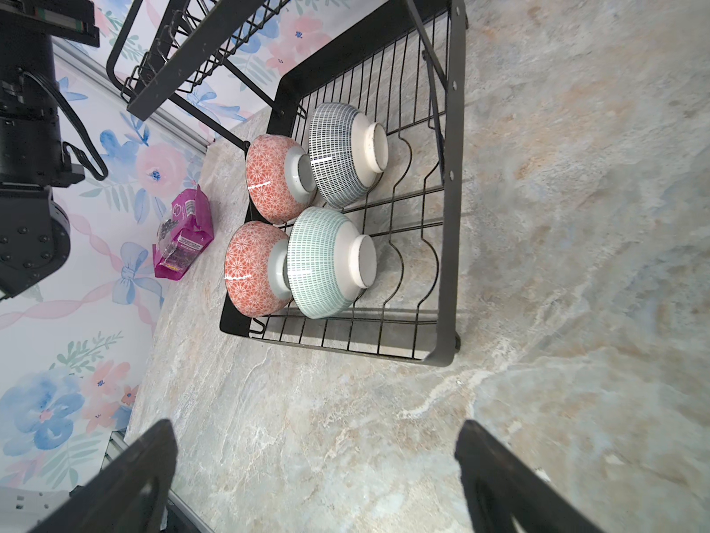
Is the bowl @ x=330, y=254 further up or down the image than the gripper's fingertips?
up

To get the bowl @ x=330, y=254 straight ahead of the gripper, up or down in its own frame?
down

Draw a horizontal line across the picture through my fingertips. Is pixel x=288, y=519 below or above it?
below

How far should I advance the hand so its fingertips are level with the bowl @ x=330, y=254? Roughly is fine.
about 0.19 m

